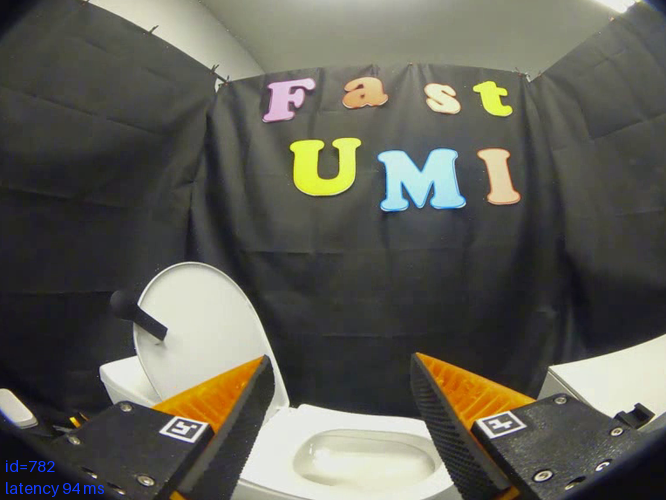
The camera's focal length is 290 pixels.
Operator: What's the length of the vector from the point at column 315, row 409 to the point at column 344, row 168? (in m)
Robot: 1.036 m.
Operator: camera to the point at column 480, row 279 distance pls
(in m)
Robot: 1.092 m.
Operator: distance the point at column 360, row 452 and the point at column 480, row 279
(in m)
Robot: 0.922 m.
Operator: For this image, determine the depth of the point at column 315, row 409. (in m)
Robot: 0.620 m.
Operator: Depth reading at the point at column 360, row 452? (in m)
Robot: 0.455 m.
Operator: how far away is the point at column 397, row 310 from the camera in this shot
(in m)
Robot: 1.136 m.
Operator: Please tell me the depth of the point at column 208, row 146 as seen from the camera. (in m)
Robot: 1.249 m.
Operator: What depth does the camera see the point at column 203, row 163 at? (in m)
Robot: 1.252 m.
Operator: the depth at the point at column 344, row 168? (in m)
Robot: 1.178 m.
